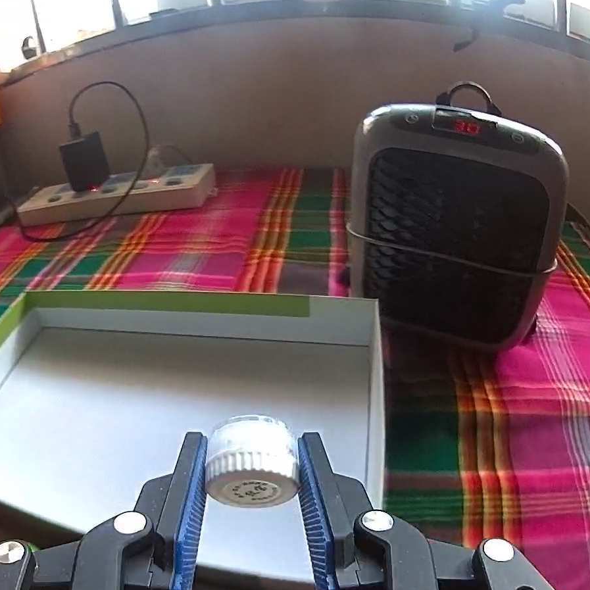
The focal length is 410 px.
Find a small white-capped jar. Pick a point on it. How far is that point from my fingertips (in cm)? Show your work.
Where the fingertips would meet: at (251, 454), depth ≈ 12.9 cm
Small white-capped jar: at (250, 467), depth ≈ 9.8 cm
Ahead = object depth - fingertip depth = 9.8 - 12.9 = -3.1 cm
Right of the fingertips ≈ 0.0 cm
Down from the fingertips ≈ -0.5 cm
Straight-line distance = √(ahead² + right² + down²) = √((-3.1)² + 0.0² + (-0.5)²) = 3.1 cm
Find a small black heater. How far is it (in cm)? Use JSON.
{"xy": [455, 230], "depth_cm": 17.5}
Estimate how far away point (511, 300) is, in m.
0.177
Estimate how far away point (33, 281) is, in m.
0.344
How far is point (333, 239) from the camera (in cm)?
33.3
